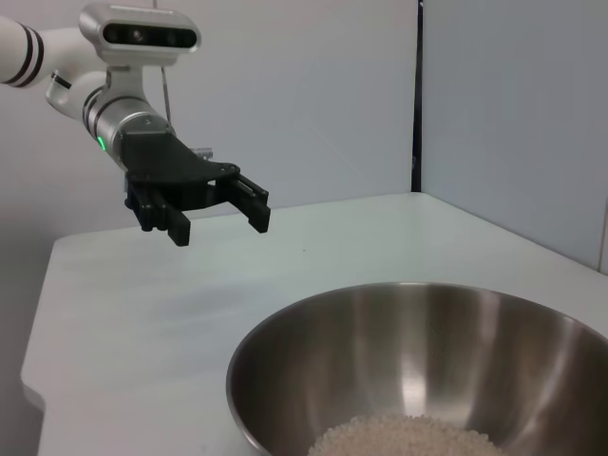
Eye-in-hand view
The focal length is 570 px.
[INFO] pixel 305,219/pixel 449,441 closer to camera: pixel 449,441
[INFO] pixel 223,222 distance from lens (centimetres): 88.6
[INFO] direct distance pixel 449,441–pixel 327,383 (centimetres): 8.8
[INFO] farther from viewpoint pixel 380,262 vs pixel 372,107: pixel 372,107
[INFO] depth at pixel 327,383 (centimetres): 39.7
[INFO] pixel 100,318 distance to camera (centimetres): 58.4
